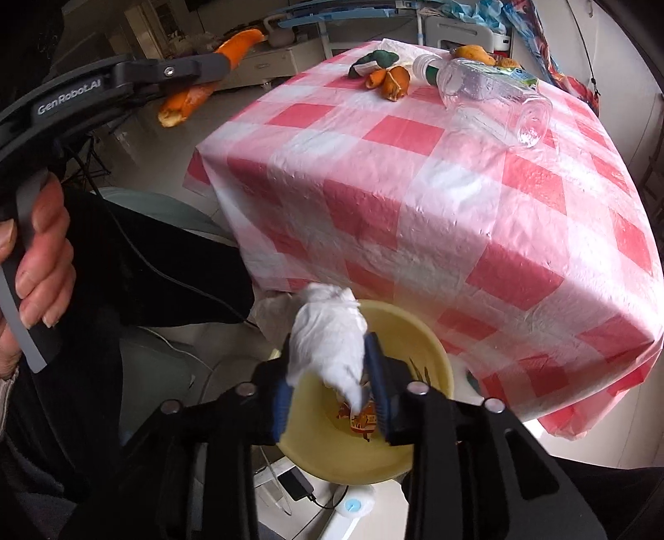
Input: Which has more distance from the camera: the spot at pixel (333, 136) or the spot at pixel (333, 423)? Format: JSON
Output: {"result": "spot at pixel (333, 423)"}
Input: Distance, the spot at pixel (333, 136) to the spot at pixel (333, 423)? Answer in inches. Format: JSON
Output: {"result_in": 18.0}
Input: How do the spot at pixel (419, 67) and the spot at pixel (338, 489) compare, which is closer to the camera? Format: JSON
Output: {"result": "spot at pixel (419, 67)"}
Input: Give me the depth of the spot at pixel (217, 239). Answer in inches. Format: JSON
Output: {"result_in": 19.4}
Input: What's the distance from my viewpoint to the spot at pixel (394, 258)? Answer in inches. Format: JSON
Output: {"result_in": 7.7}
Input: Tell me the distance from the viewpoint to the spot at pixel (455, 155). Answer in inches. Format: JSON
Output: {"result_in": 6.1}
